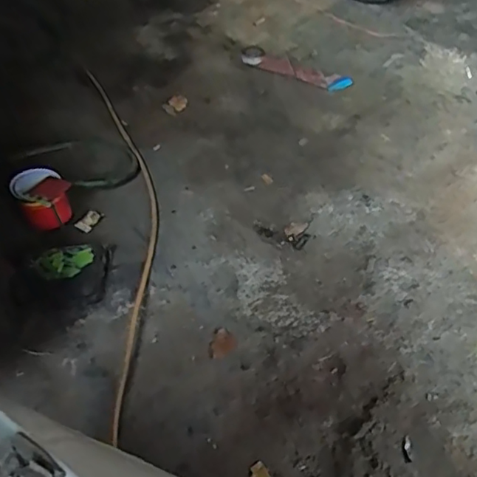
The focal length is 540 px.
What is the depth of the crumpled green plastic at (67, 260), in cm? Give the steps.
Endpoints: (32, 266), (95, 256)
True size ≈ 9.4 cm
Size in the image = √((95 - 32)² + (266 - 256)²) = 64 px
Depth = focal length · true size / size in the image = 540 · 9.4 / 64 = 79.3 cm
